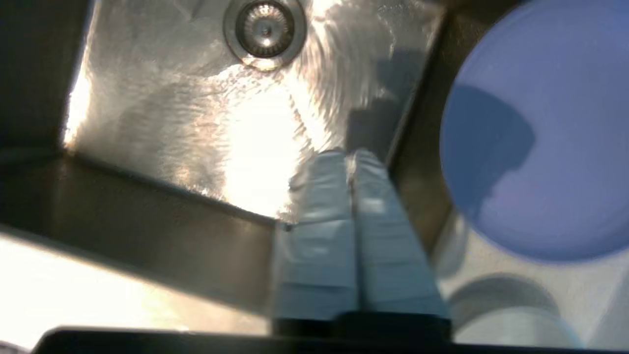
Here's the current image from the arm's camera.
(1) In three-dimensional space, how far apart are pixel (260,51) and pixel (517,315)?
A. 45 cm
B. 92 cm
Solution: A
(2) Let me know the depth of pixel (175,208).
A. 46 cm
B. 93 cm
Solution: A
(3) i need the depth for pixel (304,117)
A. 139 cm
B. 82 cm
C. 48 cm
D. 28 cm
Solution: C
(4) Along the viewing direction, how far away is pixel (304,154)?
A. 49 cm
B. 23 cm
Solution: A
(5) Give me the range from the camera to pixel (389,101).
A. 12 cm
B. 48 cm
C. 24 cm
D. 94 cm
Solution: B
